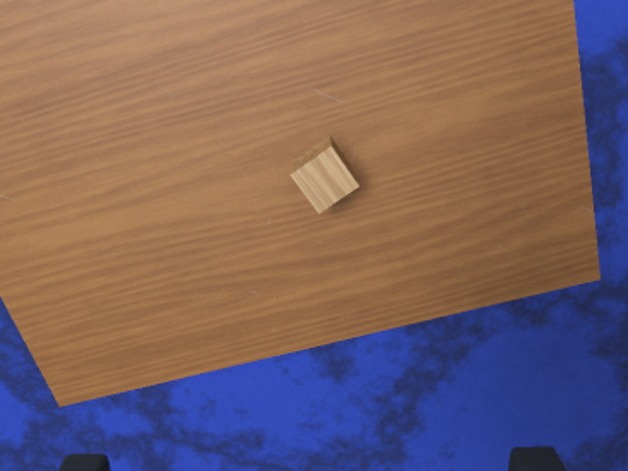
Q1. The cube seen at x=324, y=175 is less than 5 inches from camera, true? (Y/N)
A1. N

Q2. Point x=454, y=430 is less than 30 inches from camera, true? (Y/N)
A2. Y

Q3. Point x=370, y=124 is less than 7 inches from camera, true? (Y/N)
A3. N

Q4. Point x=575, y=35 is less than 17 inches from camera, true? (Y/N)
A4. Y

Q5. Point x=606, y=442 is less than 20 inches from camera, true? (Y/N)
A5. Y

